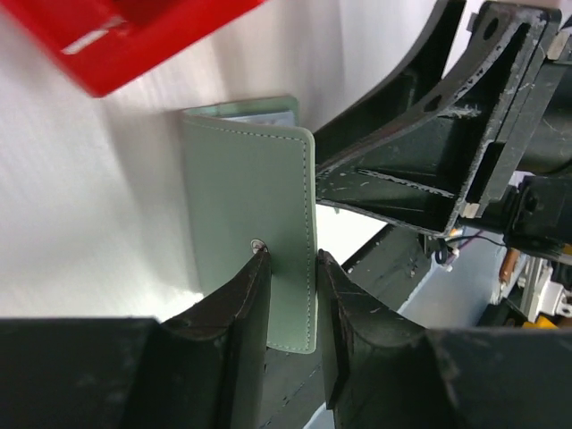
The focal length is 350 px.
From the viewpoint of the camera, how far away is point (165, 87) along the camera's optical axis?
157 millimetres

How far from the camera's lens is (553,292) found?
1187mm

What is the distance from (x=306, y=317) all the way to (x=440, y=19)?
17.0 centimetres

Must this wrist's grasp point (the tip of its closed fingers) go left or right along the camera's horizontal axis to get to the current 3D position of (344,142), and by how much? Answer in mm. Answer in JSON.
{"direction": "right", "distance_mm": 33}

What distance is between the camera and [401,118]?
165mm

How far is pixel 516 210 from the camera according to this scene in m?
0.385

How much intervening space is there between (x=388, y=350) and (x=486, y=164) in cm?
15.1

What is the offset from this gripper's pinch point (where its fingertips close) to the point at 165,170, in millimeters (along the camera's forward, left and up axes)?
(19, 61, 41)

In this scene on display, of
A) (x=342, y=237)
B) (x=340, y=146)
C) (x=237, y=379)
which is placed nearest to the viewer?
(x=237, y=379)

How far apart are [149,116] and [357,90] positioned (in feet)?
0.525

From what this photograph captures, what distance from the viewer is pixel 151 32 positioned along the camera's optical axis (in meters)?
0.099

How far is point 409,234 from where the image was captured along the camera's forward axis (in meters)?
0.388

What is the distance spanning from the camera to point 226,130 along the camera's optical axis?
14.2 cm

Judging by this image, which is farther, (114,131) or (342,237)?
(342,237)

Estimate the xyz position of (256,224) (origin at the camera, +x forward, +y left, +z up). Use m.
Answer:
(0.148, 0.014, -0.004)

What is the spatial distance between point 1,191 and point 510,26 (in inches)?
7.65

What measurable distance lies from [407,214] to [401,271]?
0.755 feet

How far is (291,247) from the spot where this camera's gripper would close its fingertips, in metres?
0.010

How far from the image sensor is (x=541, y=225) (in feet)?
1.195

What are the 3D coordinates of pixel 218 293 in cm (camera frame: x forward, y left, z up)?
(9.7, 2.0, -2.2)

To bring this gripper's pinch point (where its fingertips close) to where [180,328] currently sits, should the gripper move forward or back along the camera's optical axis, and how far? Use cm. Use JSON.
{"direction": "back", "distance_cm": 7.8}

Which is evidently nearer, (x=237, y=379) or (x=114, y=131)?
(x=237, y=379)

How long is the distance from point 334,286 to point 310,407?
0.265m

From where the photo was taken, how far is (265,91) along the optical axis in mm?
199

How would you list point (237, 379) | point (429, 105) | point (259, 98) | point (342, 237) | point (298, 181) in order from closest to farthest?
point (237, 379) < point (298, 181) < point (429, 105) < point (259, 98) < point (342, 237)

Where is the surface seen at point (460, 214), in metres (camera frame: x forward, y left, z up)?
(0.180, -0.088, 0.000)

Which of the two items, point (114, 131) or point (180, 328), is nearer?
point (180, 328)
